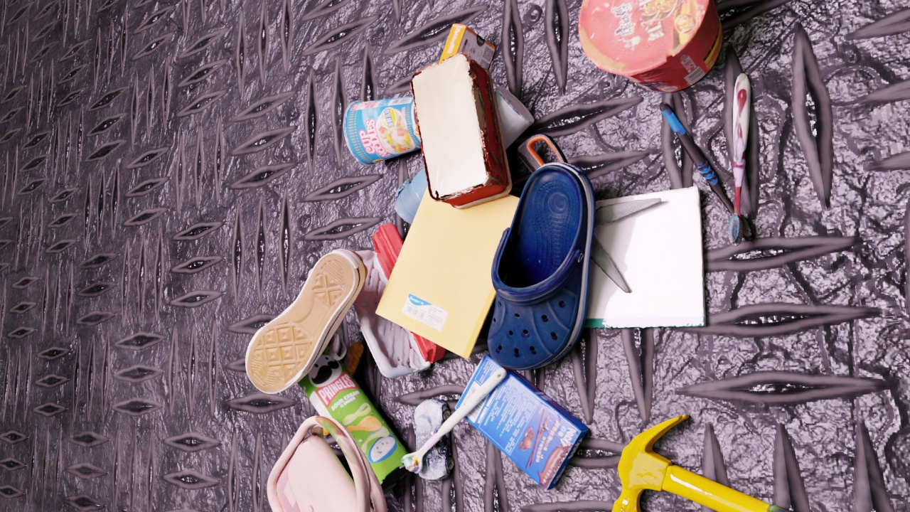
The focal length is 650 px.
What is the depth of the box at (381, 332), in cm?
88.8
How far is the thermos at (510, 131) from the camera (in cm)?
86.7
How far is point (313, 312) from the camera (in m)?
0.83
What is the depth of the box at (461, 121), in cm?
78.0
